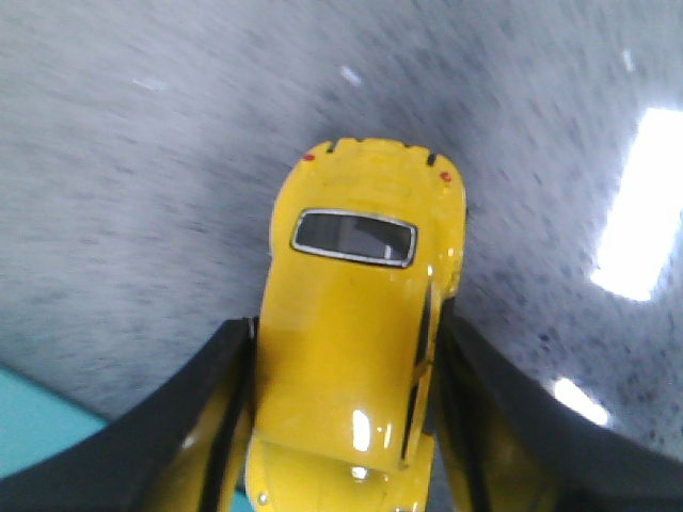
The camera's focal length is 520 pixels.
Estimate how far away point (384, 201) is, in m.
0.113
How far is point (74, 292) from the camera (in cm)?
20.2
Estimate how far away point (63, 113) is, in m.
0.193
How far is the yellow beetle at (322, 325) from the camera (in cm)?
11.1
